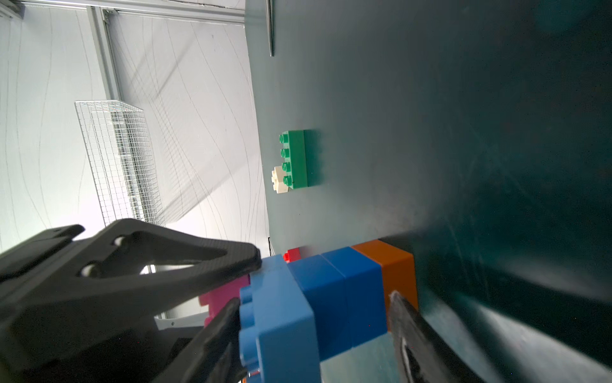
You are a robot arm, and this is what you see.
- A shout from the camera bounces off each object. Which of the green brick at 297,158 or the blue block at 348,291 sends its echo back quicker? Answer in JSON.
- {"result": "the blue block"}
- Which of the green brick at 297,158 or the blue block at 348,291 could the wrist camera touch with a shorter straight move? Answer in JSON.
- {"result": "the blue block"}
